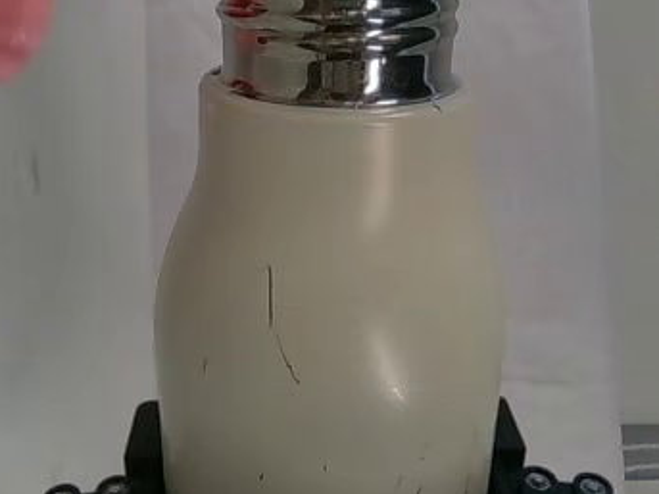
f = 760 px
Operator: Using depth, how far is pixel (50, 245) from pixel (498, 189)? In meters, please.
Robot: Between pixel (50, 245) and pixel (498, 189), the distance is 0.315 m.
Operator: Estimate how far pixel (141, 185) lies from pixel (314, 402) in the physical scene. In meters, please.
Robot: The direct distance between pixel (314, 402) and pixel (141, 185) works out to 0.365 m.
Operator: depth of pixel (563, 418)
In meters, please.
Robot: The camera is separated from pixel (563, 418) by 0.532 m.
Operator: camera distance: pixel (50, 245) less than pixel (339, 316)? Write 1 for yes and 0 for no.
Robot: 0
